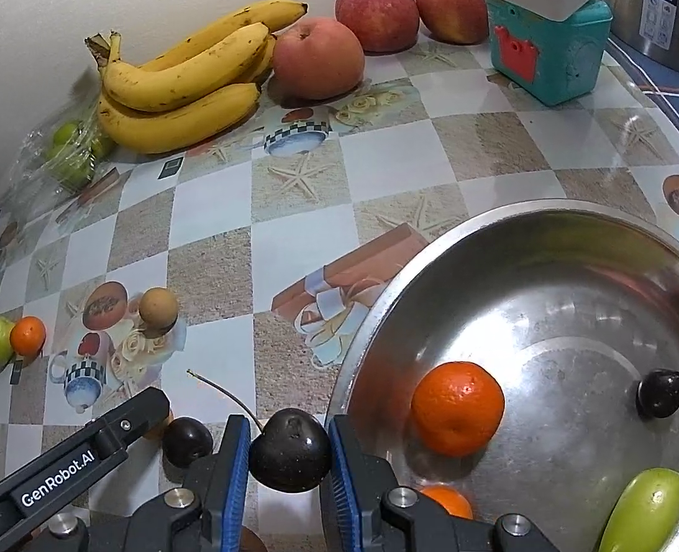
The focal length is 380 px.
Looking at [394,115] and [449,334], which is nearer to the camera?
[449,334]

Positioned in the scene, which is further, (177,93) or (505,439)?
(177,93)

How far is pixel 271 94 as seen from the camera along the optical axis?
317mm

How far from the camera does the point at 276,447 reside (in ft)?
0.349

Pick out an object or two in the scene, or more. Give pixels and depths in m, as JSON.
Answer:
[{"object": "steel bowl", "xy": [560, 225], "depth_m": 0.168}, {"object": "dark cherry", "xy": [290, 459], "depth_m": 0.105}]

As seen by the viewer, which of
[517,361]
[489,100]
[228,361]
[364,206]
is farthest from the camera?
[489,100]

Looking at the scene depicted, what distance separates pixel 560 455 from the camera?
0.145m

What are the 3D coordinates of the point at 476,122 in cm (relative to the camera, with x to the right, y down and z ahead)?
(9.8, -10.9, 24.3)

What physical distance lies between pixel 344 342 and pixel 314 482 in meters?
0.094

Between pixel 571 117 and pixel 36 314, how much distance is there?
0.486m

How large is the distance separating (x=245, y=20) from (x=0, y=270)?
39.8 cm

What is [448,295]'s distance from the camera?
7.01 inches

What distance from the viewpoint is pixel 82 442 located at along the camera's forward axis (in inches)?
4.02

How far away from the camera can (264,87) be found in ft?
1.069

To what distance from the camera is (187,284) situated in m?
0.238

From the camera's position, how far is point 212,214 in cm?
25.7

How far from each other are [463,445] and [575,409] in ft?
0.226

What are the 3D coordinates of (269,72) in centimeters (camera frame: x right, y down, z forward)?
(-5.9, -19.9, 32.7)
